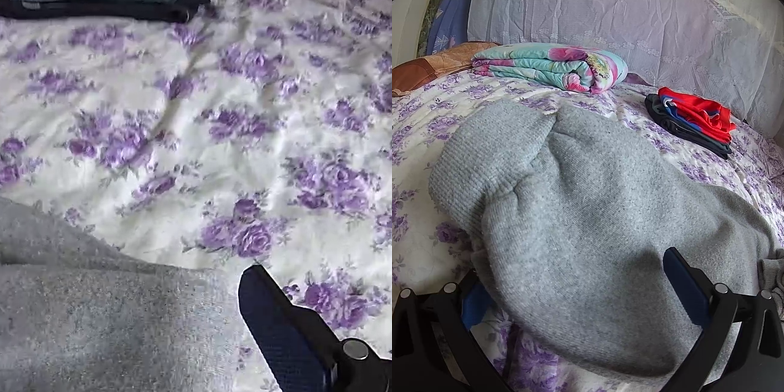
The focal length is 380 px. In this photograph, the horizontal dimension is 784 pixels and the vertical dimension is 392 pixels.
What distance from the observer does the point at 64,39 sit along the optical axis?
1.156 ft

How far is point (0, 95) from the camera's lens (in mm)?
277

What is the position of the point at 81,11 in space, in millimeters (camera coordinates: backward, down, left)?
(-388, -216, 124)

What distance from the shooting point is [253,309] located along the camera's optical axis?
0.109m

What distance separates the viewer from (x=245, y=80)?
1.099ft

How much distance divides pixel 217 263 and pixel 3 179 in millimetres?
144

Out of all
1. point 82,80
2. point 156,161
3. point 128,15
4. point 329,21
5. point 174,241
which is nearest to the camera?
point 174,241

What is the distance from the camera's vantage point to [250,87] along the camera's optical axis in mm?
330

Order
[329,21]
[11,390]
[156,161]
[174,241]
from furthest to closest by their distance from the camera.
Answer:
[329,21]
[156,161]
[174,241]
[11,390]

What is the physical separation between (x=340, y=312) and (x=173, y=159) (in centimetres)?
14.6

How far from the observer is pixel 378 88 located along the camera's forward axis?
0.368 meters

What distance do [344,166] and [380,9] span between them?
399mm

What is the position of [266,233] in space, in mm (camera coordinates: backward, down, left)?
(-224, 22, -43)

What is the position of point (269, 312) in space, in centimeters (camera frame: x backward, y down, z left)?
(-10.1, 3.2, -2.1)

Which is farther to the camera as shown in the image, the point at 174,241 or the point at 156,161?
the point at 156,161

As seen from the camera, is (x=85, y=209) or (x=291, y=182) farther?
(x=291, y=182)

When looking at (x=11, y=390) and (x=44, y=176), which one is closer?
(x=11, y=390)

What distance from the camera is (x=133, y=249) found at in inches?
8.12

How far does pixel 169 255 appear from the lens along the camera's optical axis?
207 mm

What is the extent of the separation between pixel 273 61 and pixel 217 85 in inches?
3.38

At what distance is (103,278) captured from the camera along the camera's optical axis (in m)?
0.136

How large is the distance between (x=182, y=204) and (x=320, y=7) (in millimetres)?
422

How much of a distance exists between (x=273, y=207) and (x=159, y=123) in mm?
106
